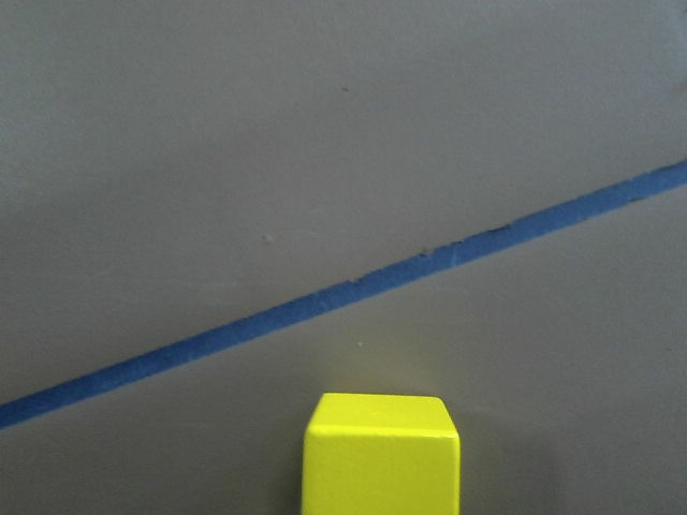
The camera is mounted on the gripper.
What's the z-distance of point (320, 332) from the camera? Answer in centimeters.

Somewhere near 20.6 cm.

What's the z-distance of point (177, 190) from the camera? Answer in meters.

The camera is 0.210 m from point (177, 190).

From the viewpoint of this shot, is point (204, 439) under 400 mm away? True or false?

True

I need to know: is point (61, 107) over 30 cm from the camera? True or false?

False

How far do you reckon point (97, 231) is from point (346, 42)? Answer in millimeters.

I get 132 mm.

